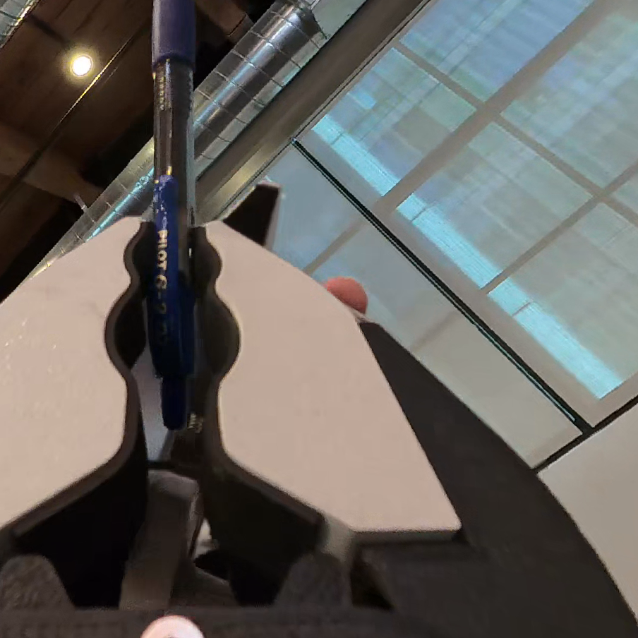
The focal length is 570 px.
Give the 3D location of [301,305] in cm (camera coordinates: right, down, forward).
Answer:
(-0.4, -0.3, 10.2)

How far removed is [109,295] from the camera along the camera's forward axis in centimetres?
9.6

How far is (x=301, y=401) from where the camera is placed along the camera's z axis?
0.275 ft

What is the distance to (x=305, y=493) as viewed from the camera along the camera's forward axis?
7.2 cm

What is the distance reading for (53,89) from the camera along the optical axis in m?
2.663

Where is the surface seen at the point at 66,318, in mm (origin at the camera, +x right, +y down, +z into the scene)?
(-43, 0, 89)

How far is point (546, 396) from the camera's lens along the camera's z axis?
2.841 meters

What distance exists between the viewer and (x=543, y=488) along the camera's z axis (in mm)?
80

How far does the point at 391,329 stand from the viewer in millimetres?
3087

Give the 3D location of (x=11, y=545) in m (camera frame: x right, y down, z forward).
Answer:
(-0.034, 0.025, 0.060)

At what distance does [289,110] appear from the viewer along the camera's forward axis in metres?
3.259

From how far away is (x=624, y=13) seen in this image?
9.499 ft
